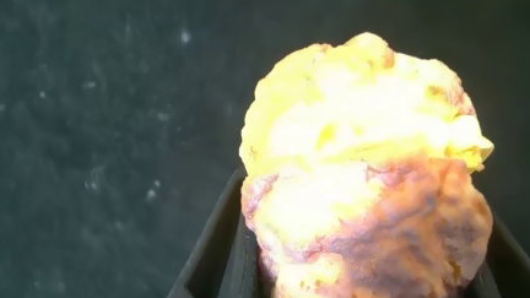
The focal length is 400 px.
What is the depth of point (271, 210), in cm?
8.3
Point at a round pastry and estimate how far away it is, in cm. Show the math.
Location: (364, 146)
Opposite edges: (242, 199), (486, 203)
Span in the image = √((486 − 242)² + (203 − 199)²) = 244 px
Physical span ≈ 5.2 cm
Distance from the camera = focal length × physical span / span in the image = 400 × 5.2 / 244 = 8.5 cm
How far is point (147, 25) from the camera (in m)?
0.175
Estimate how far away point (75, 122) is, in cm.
18.6
